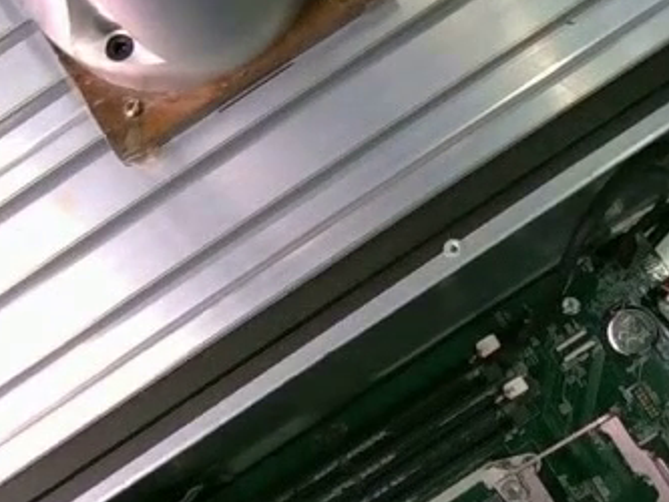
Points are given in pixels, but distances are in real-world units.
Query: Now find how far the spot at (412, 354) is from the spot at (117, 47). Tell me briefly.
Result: Estimated: 198 millimeters.
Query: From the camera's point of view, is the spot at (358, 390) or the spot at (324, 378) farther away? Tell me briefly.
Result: The spot at (358, 390) lies farther out.
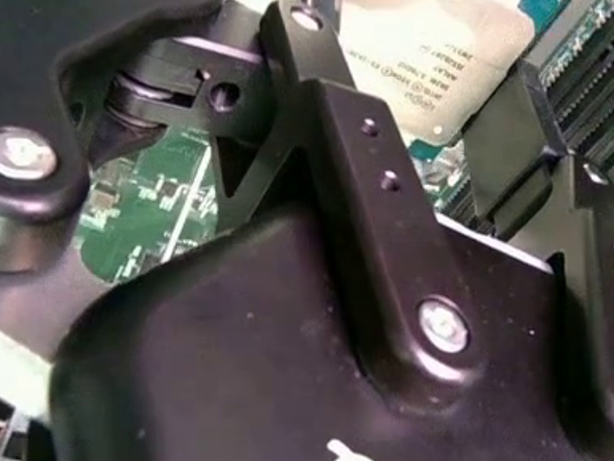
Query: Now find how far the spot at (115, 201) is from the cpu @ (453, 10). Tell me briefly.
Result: Estimated: 118 millimeters.
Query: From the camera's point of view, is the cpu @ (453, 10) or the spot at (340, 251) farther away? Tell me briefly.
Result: The cpu @ (453, 10) lies farther out.
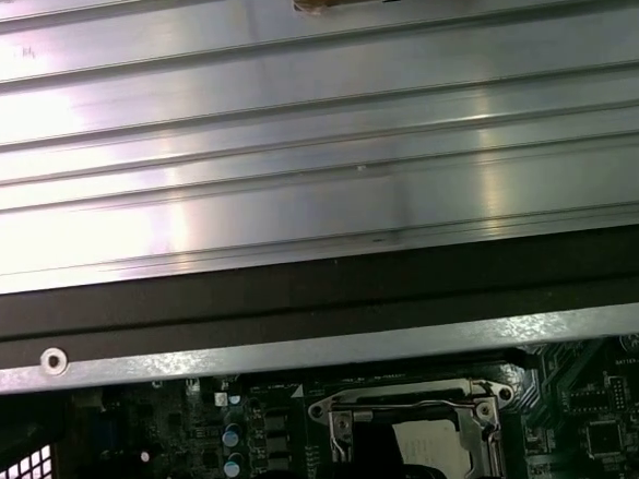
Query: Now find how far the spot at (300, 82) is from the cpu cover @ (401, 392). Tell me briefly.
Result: Estimated: 183 millimeters.
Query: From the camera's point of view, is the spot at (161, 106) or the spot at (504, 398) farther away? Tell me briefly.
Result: The spot at (161, 106) lies farther out.
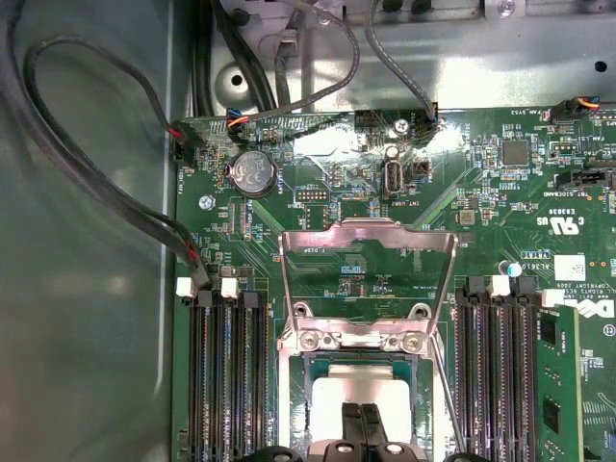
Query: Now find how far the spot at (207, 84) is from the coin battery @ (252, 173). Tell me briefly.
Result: Estimated: 68 millimeters.
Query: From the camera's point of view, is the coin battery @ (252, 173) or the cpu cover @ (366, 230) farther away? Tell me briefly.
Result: The coin battery lies farther out.
